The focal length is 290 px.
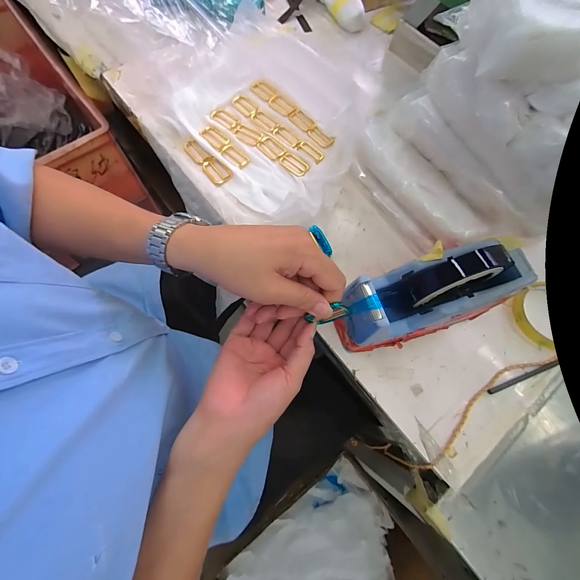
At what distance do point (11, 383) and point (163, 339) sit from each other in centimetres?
15.6

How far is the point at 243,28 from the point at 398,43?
28.3 cm

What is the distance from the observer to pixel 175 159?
443mm

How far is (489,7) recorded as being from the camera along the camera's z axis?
23.0cm

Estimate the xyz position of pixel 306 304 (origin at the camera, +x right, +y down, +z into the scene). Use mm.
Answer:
(16, 14, 273)

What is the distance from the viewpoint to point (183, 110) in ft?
1.455

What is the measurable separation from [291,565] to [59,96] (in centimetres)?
177.3

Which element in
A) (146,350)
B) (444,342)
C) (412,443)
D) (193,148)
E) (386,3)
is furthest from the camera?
(386,3)

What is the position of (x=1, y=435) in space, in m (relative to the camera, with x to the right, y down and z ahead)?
(-0.161, 0.081, 0.161)

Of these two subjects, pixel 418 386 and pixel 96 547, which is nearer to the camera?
pixel 96 547

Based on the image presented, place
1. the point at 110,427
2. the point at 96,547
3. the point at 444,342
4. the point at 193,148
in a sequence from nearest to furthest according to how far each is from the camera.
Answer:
the point at 96,547 < the point at 110,427 < the point at 444,342 < the point at 193,148

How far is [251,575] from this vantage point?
1.880 feet

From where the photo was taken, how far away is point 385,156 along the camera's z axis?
0.388 meters

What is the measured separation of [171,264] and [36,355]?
0.117m

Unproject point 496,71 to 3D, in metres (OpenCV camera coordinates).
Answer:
(0.166, -0.176, 0.233)

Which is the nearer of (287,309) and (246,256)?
(246,256)

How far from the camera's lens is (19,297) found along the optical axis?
19.6 cm

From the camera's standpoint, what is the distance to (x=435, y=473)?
31.4 centimetres

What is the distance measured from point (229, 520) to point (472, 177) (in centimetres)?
51.6

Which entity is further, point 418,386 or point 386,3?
point 386,3

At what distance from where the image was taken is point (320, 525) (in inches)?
25.36

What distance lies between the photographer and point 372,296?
0.283 meters

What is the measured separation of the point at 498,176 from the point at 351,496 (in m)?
0.730
